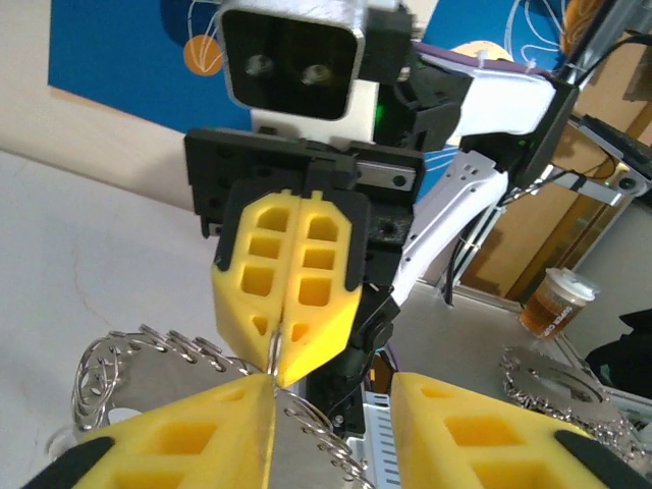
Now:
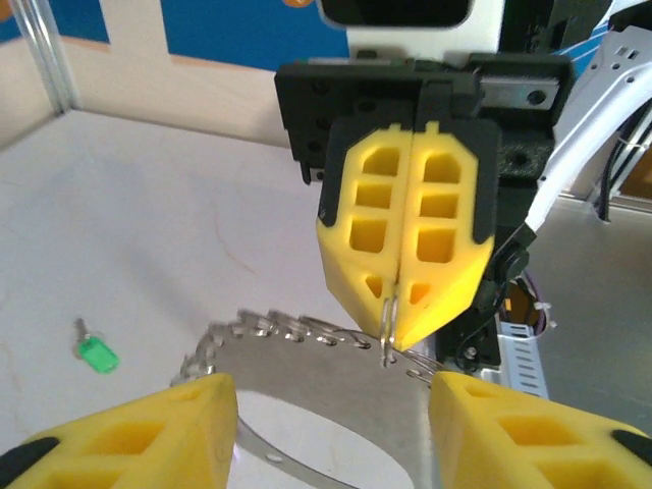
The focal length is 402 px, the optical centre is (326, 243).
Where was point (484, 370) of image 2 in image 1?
[350, 438]
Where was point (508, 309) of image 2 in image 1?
[372, 379]
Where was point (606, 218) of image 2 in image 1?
[450, 303]
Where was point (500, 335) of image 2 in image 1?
[365, 404]
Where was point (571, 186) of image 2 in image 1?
[424, 274]
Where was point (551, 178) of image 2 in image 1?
[412, 262]
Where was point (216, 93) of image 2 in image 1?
[96, 135]
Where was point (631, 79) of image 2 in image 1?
[473, 190]
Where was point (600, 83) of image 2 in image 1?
[452, 188]
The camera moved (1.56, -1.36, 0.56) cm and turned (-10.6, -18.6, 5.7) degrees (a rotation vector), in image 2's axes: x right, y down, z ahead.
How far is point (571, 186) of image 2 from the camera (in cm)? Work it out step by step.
Match in image 1: (424, 274)
Lens distortion: small
With the camera's turn undone = (424, 274) rotated by (10.6, 18.6, -5.7) degrees = (580, 179)
Parallax in x = 580 - 571 = 9 px, too small to triangulate
Depth ≈ 70.3 cm
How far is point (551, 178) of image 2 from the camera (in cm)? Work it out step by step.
Match in image 1: (412, 262)
Lens distortion: small
With the camera's turn undone = (412, 262) rotated by (10.6, 18.6, -5.7) degrees = (564, 167)
Parallax in x = 564 - 551 = 13 px
Pixels from centre = 564 - 326 = 238 px
Depth = (focal length × move right - pixels from centre × move ahead) / parallax = (402 × 1.56 - 238 × 0.56) / 13 = (627.12 - 133.28) / 13 = 493.84 / 13 = 38.0 cm
